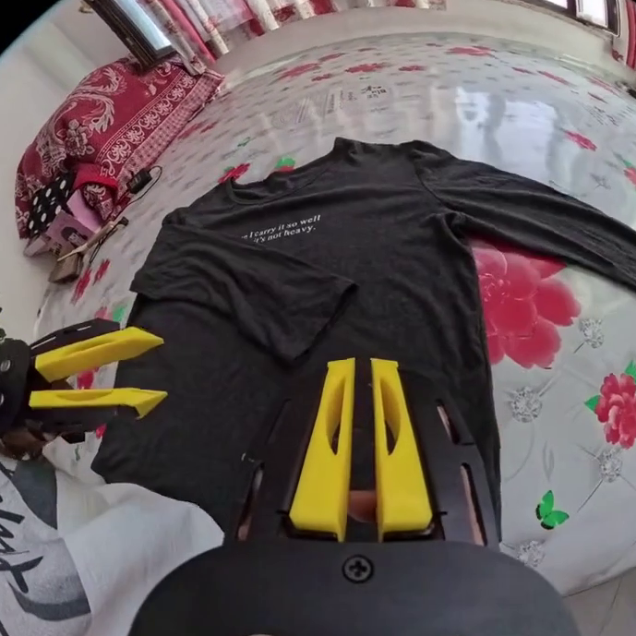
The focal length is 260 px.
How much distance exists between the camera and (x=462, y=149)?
384 millimetres

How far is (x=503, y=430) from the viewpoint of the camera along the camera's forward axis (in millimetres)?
190

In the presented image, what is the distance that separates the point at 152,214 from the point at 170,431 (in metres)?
0.66

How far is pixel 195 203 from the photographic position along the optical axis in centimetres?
56.7

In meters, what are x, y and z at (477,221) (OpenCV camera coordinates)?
(0.194, -0.131, 0.280)

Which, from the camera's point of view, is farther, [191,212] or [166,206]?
[166,206]

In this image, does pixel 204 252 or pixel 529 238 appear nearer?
pixel 529 238

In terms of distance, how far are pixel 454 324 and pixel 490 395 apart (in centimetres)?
8.2

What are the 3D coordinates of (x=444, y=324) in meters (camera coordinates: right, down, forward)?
(0.132, 0.003, 0.252)

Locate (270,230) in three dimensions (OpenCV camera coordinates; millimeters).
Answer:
(-78, -145, 420)

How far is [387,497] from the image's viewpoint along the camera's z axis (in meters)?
0.05

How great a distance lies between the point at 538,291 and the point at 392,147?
0.36m

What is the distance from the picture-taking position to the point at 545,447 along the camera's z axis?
0.17 metres

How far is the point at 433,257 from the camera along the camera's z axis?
29.3cm

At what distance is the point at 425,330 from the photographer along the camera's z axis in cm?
25.8

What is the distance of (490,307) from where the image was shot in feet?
0.81

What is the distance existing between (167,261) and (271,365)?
359 millimetres

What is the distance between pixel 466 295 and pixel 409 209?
159mm

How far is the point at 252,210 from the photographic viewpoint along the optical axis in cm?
45.7

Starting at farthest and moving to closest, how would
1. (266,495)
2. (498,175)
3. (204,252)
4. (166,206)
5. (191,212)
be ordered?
(166,206) > (191,212) > (204,252) > (498,175) > (266,495)

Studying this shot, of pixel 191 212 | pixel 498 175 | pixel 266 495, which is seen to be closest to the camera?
pixel 266 495

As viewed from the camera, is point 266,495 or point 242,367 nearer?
point 266,495

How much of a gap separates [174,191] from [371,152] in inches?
23.27
